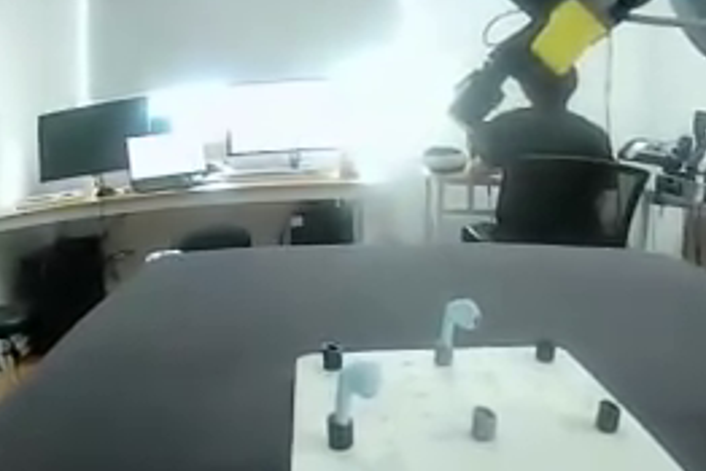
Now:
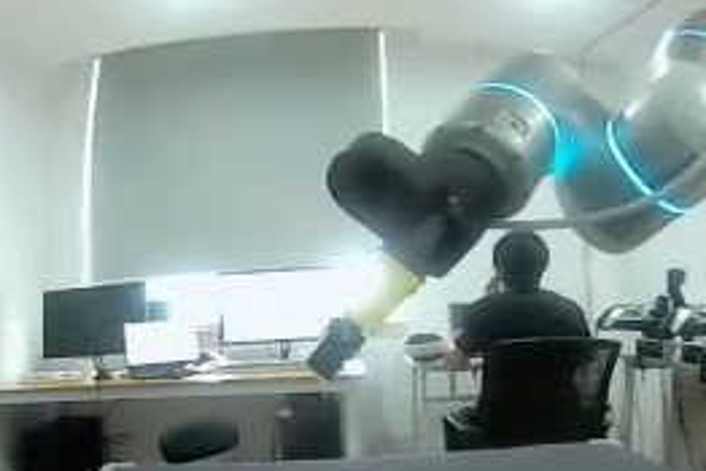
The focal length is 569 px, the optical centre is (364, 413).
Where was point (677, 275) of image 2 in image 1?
[705, 119]
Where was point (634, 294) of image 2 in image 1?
[656, 131]
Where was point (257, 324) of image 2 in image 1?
[266, 135]
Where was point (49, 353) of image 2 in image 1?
[48, 176]
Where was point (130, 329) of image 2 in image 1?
[134, 143]
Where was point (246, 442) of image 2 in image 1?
[257, 244]
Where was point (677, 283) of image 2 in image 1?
[704, 127]
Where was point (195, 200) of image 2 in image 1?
[201, 14]
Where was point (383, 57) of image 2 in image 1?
out of view
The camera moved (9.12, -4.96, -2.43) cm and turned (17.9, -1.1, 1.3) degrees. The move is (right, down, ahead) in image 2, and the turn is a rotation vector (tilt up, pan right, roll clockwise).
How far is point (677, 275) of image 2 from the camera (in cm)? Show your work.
Match in image 1: (705, 119)
Lens distortion: too large to triangulate
Depth ≈ 193.5 cm
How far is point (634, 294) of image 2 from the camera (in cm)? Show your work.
Match in image 1: (656, 131)
Lens distortion: too large to triangulate
Depth ≈ 250.2 cm
